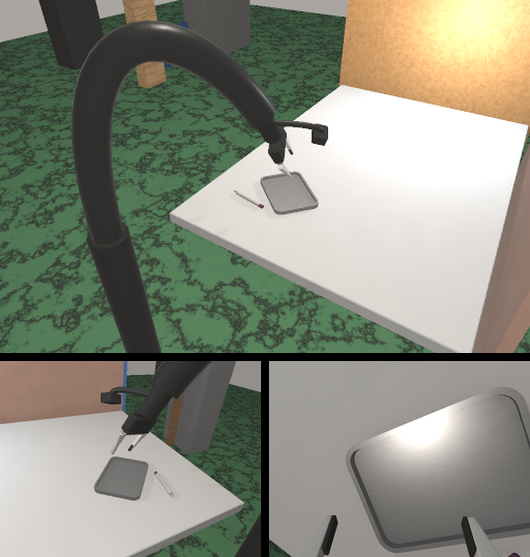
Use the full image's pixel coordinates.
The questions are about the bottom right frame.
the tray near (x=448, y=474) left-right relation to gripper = right
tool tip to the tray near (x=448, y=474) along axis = 6.5cm
